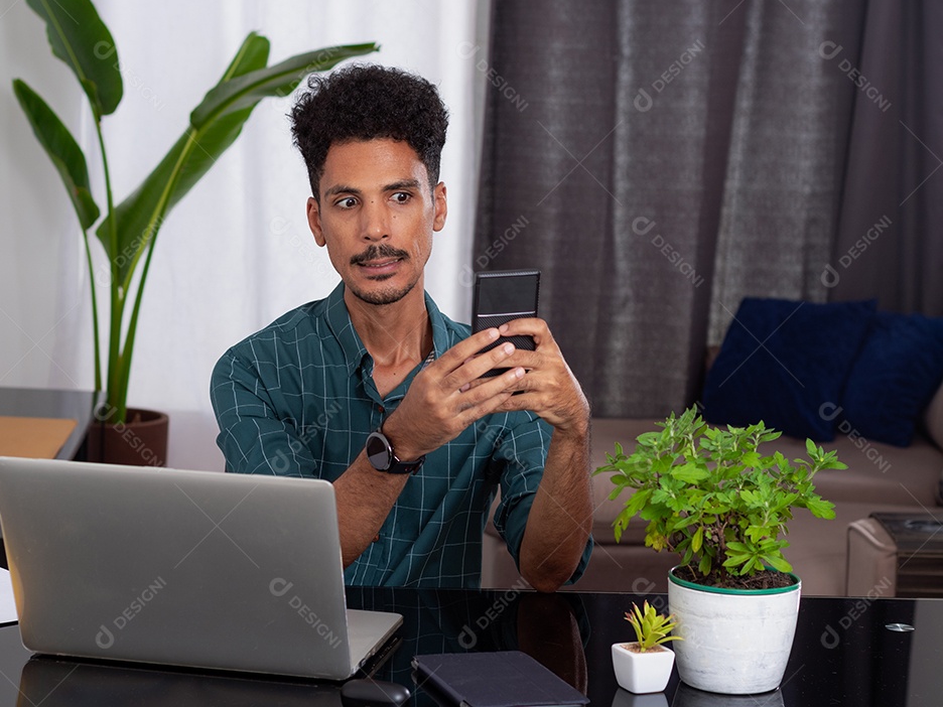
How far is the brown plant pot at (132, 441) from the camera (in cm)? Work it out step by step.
Edge pixels: (86, 437), (168, 437)
Physical span ≈ 21.4 cm
Span in pixels = 168 − 86 = 82 px
Focal length ≈ 1210 px
Depth = focal length × physical span ÷ span in pixels = 1210 × 21.4 ÷ 82 = 315.8 cm
